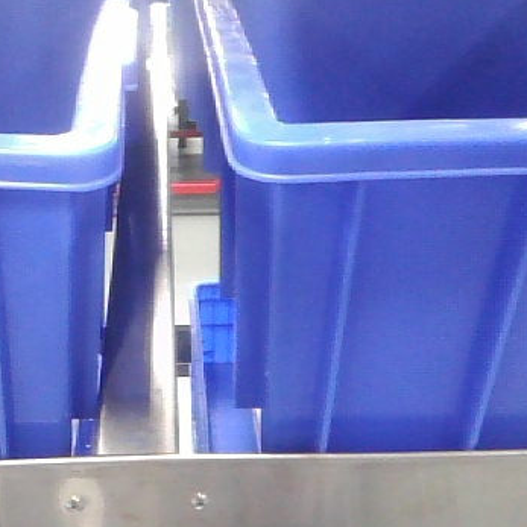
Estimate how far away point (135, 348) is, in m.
0.403
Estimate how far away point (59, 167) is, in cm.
25.5
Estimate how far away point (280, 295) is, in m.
0.300
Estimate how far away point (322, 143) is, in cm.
25.0
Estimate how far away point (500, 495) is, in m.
0.346
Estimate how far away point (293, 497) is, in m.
0.342
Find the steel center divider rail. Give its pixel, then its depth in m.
(138, 413), 0.358 m
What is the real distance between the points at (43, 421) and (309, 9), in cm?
49.8
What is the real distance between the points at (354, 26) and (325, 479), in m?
0.490
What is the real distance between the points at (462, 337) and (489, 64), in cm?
48.9
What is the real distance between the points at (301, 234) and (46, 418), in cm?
14.1
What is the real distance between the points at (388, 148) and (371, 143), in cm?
0.6
